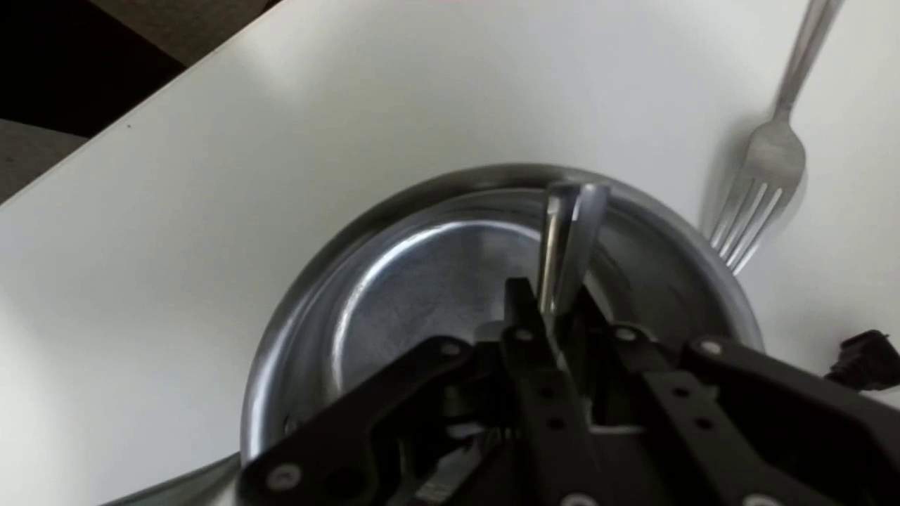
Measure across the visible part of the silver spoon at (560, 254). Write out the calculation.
Physical size: about 1.4 cm
Endpoints: (541, 251), (589, 260)
Size in pixels = sqrt((589 - 541)^2 + (260 - 251)^2) = 49 px
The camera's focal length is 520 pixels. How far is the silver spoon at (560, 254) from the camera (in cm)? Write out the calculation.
Depth = focal length * physical size / size in pixels = 520 * 1.4 / 49 = 14.9 cm
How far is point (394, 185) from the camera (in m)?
0.221
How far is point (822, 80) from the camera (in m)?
0.237
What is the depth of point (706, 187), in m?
0.235
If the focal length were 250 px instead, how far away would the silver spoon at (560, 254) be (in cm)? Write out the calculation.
Depth = focal length * physical size / size in pixels = 250 * 1.4 / 49 = 7.1 cm
